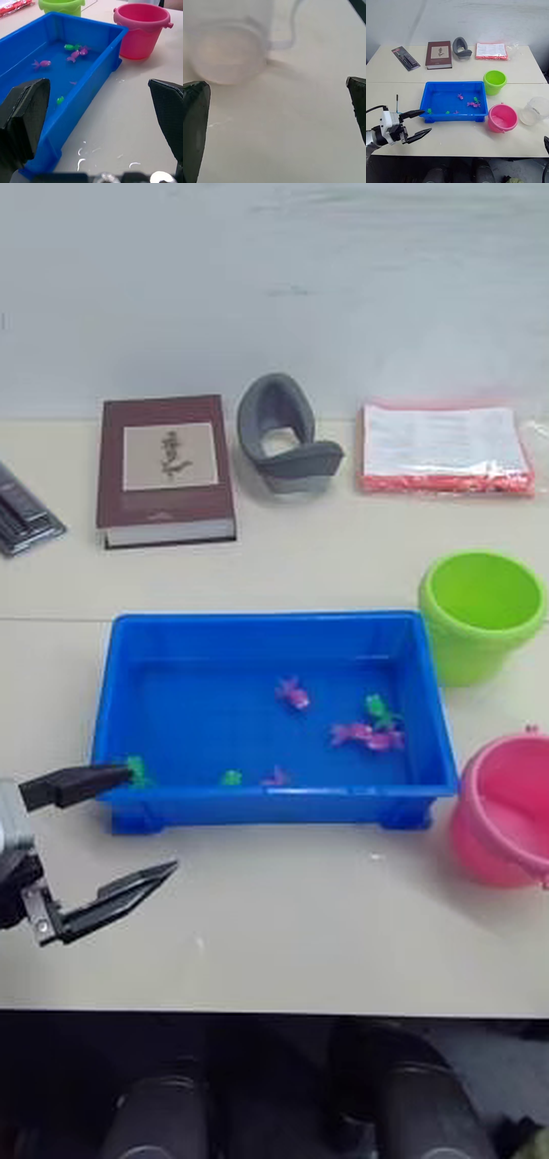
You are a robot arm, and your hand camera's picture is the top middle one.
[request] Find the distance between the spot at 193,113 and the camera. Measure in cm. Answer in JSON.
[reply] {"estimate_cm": 7.0}
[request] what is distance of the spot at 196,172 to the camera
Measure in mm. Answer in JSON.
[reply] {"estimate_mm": 72}
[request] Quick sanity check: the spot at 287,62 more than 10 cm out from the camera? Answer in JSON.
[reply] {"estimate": true}
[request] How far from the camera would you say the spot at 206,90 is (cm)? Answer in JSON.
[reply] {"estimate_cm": 9.1}
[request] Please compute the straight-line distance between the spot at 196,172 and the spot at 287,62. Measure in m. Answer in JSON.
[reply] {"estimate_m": 0.169}
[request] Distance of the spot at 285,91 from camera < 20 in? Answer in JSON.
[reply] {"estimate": true}
